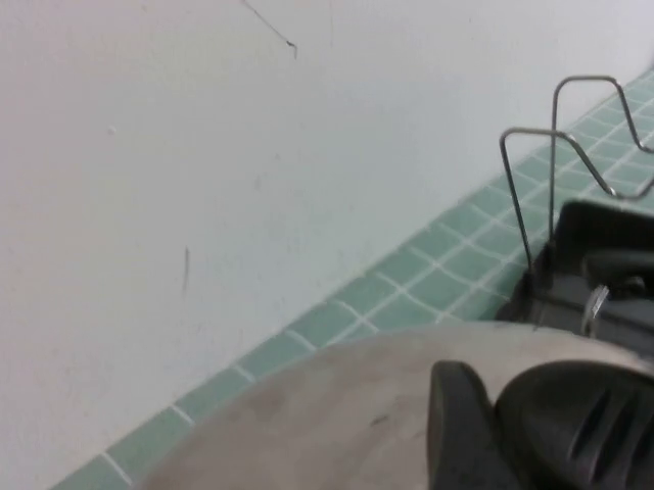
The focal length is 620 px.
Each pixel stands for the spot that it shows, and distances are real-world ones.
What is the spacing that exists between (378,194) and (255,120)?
0.533 ft

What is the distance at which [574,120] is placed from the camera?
31.87 inches

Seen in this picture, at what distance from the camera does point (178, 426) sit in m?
0.403

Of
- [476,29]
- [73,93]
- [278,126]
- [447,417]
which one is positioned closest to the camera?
[447,417]

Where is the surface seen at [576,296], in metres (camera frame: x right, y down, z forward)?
(0.204, 0.035, 0.500)

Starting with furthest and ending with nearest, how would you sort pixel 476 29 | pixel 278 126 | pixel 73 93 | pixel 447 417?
pixel 476 29, pixel 278 126, pixel 73 93, pixel 447 417

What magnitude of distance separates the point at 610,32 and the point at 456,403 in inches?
33.21

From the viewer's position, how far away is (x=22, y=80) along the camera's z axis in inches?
10.78

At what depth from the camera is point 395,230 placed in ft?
1.835

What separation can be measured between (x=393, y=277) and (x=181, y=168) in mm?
247

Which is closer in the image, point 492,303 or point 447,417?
point 447,417

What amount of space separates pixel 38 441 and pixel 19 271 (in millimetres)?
102

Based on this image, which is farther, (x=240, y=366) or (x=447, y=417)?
(x=240, y=366)

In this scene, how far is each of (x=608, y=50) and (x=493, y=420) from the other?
85.3cm

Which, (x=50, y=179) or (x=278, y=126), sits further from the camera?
(x=278, y=126)

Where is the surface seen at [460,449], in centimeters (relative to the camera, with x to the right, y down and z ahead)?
(1.7, 2.5, 7.9)

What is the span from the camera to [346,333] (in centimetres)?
47.7

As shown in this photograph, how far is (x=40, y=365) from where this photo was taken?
32.5cm

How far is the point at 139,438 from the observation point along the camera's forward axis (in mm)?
393

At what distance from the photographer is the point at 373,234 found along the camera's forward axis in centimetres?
53.0

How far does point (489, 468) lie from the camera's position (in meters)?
0.074

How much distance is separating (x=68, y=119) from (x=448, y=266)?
35.4cm

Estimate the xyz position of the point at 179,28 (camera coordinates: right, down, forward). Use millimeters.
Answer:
(-75, -118, 324)
